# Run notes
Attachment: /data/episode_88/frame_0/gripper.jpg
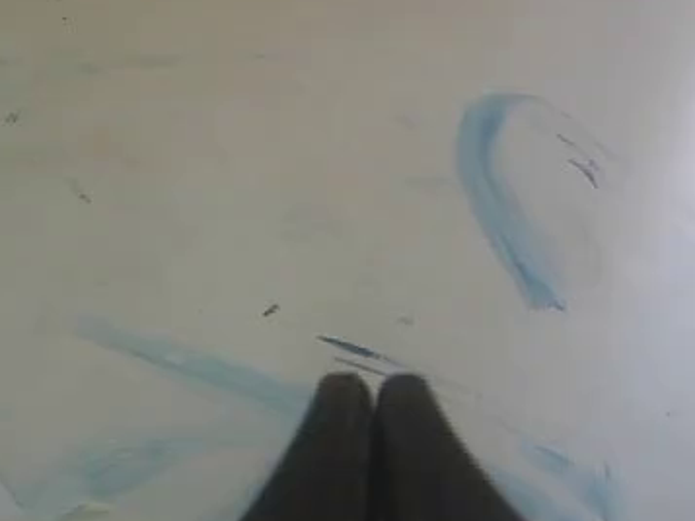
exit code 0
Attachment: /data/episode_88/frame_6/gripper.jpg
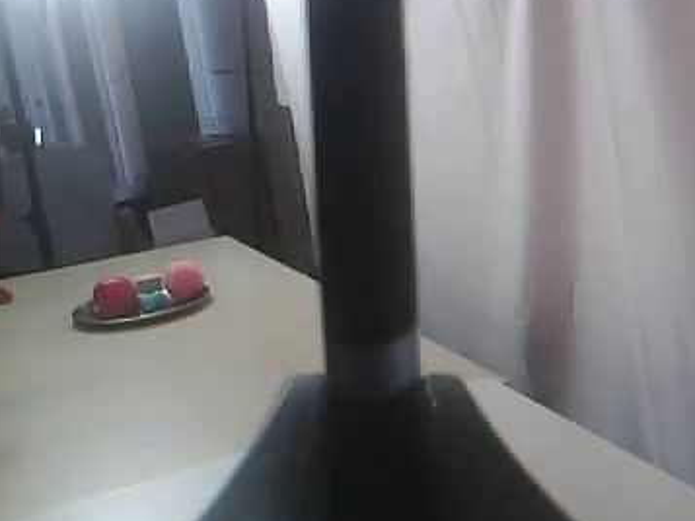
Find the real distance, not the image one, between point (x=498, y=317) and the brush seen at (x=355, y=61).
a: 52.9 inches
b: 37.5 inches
a: 52.9 inches
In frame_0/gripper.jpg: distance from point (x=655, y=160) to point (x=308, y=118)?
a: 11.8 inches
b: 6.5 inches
b: 6.5 inches
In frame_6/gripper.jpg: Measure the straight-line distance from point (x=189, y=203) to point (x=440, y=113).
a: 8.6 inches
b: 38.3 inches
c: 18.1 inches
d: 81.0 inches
d: 81.0 inches
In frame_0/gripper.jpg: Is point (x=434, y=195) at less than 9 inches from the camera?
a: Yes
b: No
b: No
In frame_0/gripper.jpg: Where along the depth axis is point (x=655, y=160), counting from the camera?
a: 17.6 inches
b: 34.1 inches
a: 17.6 inches
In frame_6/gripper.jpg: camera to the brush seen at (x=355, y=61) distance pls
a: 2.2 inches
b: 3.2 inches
b: 3.2 inches
